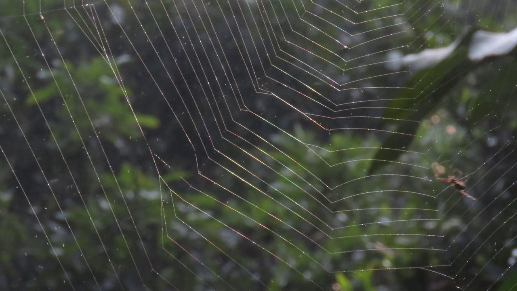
Operator: what depth is the brown spider located at (451, 180) at
(A) 52 cm (B) 28 cm
Robot: B
